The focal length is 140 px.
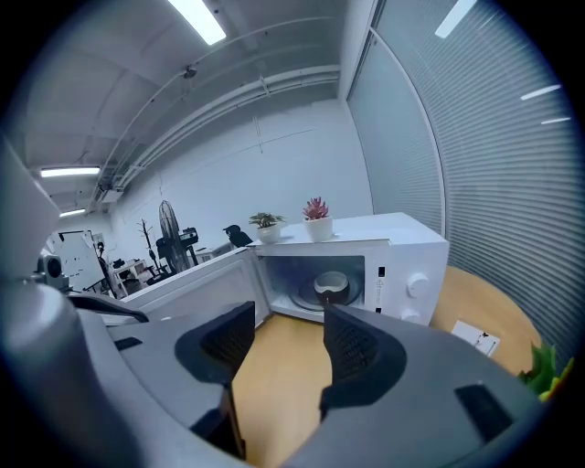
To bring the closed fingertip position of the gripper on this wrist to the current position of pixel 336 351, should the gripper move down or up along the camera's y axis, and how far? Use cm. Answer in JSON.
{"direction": "down", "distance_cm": 2.2}

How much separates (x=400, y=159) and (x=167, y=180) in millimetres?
3807

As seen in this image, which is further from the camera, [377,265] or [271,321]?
[271,321]

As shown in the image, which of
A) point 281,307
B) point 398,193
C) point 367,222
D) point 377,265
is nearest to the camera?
point 377,265

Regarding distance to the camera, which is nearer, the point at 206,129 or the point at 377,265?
the point at 377,265

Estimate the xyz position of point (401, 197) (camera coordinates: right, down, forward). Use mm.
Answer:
(990, -335, 1006)

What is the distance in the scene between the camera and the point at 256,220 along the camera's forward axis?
0.323 meters

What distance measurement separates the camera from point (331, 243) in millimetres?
267

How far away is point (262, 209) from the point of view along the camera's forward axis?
208.5cm

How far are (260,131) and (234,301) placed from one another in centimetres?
241.4

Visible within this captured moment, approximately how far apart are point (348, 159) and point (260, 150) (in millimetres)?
1331

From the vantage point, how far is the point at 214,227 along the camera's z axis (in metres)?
2.279

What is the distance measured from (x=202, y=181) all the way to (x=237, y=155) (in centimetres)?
80.3

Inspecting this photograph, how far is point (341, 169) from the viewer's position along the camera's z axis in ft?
5.721

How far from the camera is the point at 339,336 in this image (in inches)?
2.78

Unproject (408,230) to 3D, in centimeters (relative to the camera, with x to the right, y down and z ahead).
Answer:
(23.3, -1.0, 22.3)

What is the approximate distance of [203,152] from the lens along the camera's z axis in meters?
2.036

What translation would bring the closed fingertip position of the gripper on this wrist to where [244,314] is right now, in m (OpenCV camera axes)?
(-0.022, -0.002, -0.028)

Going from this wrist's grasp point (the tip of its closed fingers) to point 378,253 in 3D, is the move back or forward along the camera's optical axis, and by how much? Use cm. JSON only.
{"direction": "forward", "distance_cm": 12.2}

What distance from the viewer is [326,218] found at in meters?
0.262

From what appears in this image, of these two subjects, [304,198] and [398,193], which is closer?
[398,193]

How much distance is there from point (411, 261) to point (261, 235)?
1.009ft

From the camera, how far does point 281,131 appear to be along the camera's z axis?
1829 mm

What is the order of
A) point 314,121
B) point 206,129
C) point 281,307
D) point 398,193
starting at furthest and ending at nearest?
point 206,129, point 314,121, point 398,193, point 281,307

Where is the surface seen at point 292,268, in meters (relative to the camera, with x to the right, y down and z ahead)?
(0.013, 0.142, 0.589)

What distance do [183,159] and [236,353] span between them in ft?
10.854

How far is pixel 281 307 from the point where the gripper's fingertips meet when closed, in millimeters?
349
